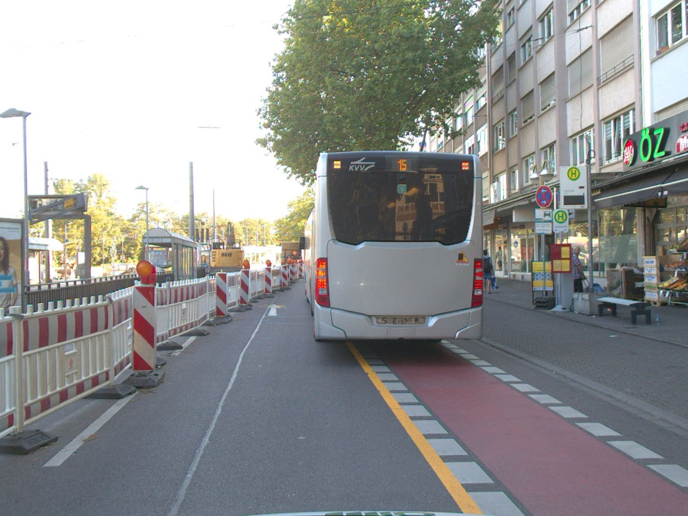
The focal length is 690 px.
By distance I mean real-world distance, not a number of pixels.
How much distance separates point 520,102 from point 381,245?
2686 centimetres

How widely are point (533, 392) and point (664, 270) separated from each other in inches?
522

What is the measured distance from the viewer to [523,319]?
17.4m

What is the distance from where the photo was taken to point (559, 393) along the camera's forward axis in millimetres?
8071

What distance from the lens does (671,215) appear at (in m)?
21.3

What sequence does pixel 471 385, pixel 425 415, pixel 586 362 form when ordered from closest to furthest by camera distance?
pixel 425 415 → pixel 471 385 → pixel 586 362

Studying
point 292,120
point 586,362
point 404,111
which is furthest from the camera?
point 292,120

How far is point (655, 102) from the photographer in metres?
21.2

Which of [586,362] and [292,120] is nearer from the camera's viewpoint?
[586,362]

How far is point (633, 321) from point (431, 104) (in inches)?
714

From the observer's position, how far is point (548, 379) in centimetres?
913

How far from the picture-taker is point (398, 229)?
9.85 metres

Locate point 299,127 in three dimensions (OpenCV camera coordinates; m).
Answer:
(-2.34, -6.59, 36.81)

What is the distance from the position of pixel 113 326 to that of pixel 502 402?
445 cm

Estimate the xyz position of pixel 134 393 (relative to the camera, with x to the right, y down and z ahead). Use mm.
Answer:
(-2450, 1512, 8145)

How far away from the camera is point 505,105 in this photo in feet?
124

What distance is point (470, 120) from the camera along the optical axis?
46.7m

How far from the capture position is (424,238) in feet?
32.3

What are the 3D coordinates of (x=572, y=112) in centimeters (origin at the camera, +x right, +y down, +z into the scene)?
(926, -563, 2814)

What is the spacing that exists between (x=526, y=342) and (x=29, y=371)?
928 cm

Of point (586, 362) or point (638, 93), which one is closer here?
point (586, 362)

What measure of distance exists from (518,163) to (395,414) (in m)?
29.1

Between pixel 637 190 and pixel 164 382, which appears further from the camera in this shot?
pixel 637 190
